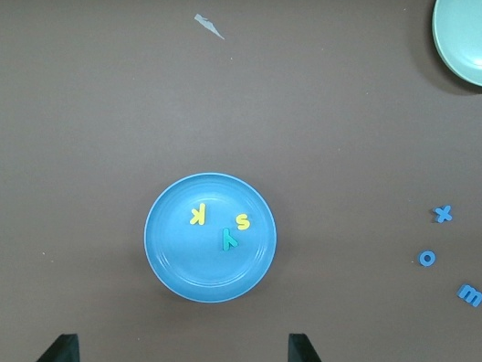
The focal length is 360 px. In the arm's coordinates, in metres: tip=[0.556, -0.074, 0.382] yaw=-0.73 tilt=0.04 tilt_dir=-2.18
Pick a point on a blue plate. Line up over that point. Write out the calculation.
Blue plate: at (209, 233)
Going straight down, the gripper lands at: (199, 217)
Gap right in the picture ≈ 0.014 m
Gap up in the picture ≈ -0.025 m
Picture right, in the arm's axes = (cos(yaw), sin(yaw)) = (cos(-0.73), sin(-0.73)) = (0.745, -0.667)
Picture up, in the arm's axes = (-sin(yaw), cos(yaw)) = (0.667, 0.745)
Move = gap right × picture right + gap up × picture up = 0.014 × (0.745, -0.667) + (-0.025) × (0.667, 0.745) = (-0.006, -0.028) m
New position = tip + move = (0.556, -0.074) + (-0.006, -0.028) = (0.550, -0.102) m
Distance to move = √((-0.006)² + (-0.028)²) = 0.029 m
Lined up already (within 0.02 m)? 0.029 ≥ 0.02, so no
